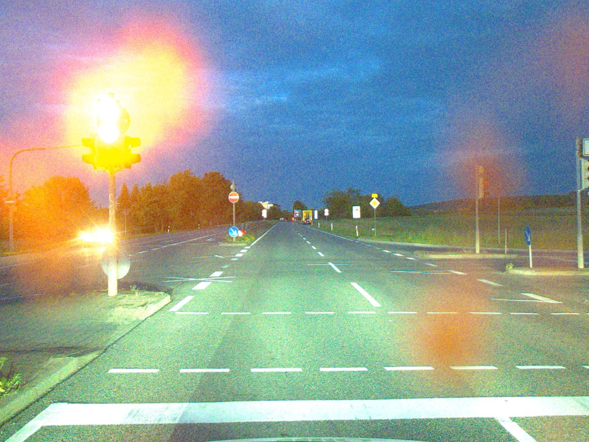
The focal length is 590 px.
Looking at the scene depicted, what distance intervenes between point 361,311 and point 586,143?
1128 cm

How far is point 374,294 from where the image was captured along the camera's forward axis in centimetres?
1232

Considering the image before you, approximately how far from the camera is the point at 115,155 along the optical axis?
10.3m

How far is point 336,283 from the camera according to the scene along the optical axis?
14.2m

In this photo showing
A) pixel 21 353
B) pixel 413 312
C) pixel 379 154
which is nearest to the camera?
pixel 21 353

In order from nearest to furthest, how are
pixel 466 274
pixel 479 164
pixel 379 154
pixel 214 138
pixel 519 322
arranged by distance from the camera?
1. pixel 519 322
2. pixel 466 274
3. pixel 479 164
4. pixel 214 138
5. pixel 379 154

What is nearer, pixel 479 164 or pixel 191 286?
pixel 191 286

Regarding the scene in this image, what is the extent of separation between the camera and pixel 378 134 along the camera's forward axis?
4560 cm

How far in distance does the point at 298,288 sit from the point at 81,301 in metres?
4.87

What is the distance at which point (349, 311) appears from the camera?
10.1m

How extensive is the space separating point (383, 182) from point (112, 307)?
3774cm

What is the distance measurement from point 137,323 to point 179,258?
15.7 metres

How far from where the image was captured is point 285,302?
11.1 m

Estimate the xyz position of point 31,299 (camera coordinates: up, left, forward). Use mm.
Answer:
(-1473, 5198, 11726)

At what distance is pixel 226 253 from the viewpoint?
26.9 m

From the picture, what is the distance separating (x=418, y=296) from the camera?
1200 centimetres

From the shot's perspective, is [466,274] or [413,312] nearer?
[413,312]

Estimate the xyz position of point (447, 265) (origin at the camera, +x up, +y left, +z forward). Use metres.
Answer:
(-1.46, -5.26, 20.48)

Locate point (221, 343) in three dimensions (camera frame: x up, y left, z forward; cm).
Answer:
(-143, 89, 730)

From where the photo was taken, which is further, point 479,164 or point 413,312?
point 479,164

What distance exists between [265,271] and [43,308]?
28.5 ft

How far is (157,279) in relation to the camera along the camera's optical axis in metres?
15.6

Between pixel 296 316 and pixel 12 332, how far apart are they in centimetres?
411
